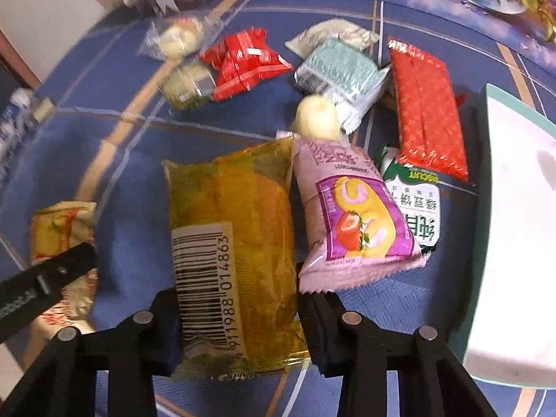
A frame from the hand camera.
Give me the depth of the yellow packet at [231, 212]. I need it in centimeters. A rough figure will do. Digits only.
9
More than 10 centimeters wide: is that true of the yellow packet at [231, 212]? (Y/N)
N
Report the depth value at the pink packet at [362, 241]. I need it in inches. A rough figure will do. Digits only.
4
